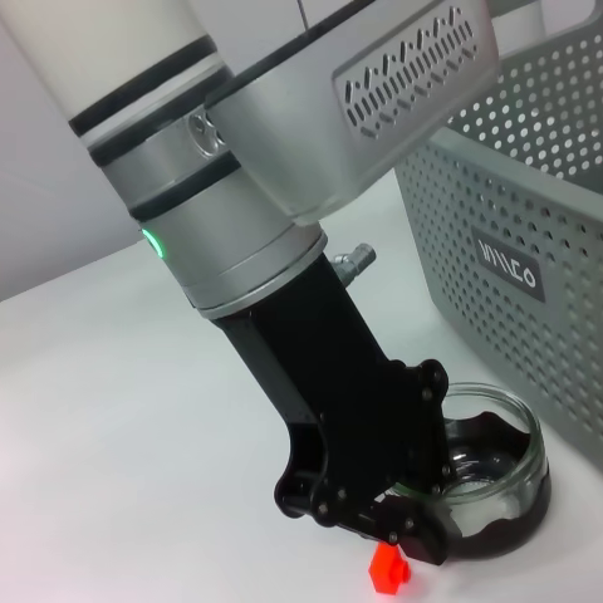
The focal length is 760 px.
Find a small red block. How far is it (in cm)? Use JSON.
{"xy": [388, 565], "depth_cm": 33.4}
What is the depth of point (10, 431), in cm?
54.8
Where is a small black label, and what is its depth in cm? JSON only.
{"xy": [511, 264], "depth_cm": 33.3}
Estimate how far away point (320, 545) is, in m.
0.373
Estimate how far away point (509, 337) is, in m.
0.379
